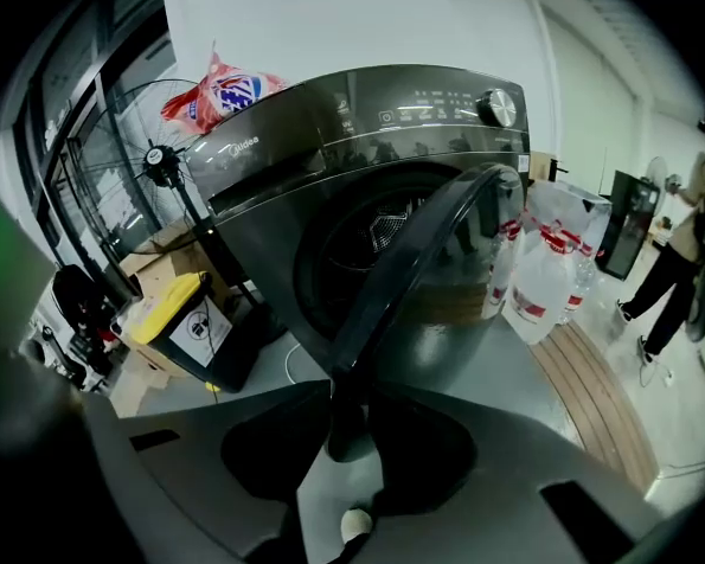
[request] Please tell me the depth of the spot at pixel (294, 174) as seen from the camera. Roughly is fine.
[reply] Its depth is about 22 centimeters.
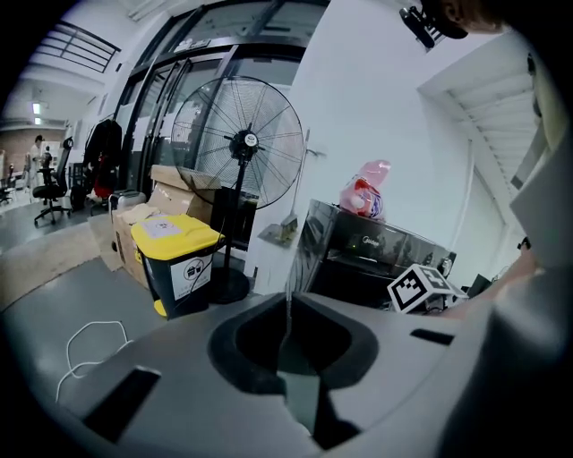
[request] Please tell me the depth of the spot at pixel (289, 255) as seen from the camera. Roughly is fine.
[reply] Its depth is about 92 centimeters.
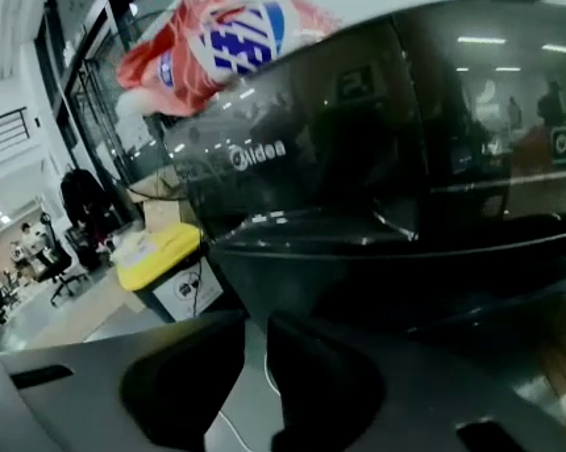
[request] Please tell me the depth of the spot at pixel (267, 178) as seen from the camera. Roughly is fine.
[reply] Its depth is about 14 centimeters.
